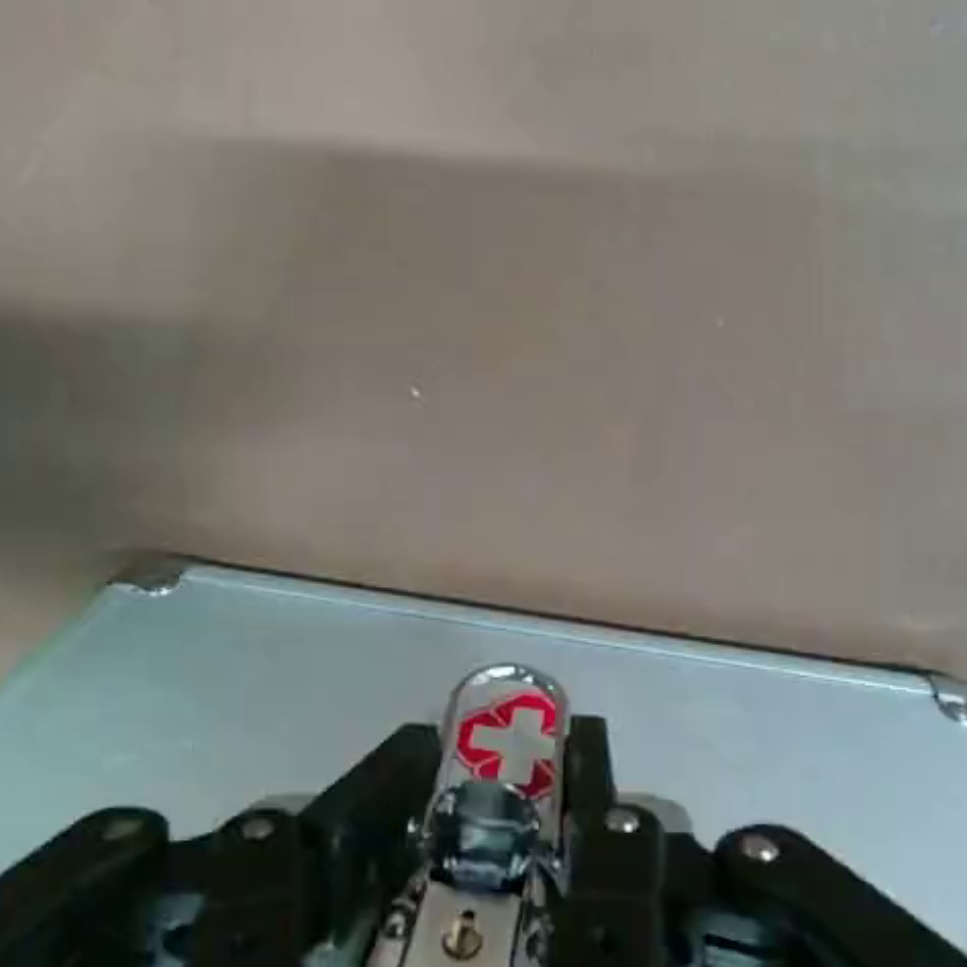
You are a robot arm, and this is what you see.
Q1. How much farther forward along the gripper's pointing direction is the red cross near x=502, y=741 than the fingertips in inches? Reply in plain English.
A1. Estimated 0.6 in.

